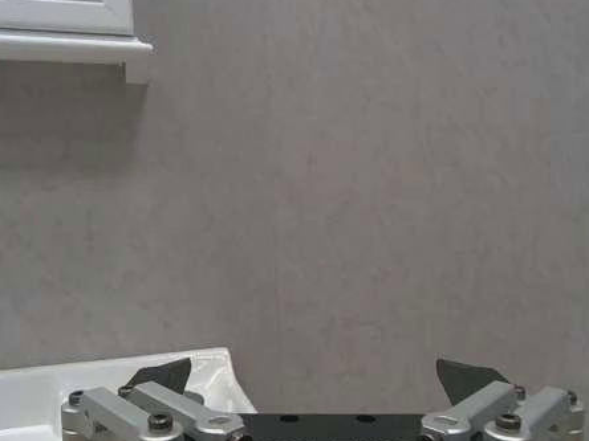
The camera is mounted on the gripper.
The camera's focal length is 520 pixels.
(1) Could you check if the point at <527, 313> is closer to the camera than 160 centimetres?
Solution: yes
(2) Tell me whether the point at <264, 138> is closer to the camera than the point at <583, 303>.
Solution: yes
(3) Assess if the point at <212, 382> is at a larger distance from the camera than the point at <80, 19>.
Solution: yes
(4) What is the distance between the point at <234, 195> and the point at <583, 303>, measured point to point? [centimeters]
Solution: Around 64.1 centimetres, point to point.
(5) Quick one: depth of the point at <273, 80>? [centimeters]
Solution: Around 74.1 centimetres.
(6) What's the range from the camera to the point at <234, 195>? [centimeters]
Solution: Approximately 71.9 centimetres.
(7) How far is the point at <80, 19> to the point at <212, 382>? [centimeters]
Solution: Estimated: 45.0 centimetres.
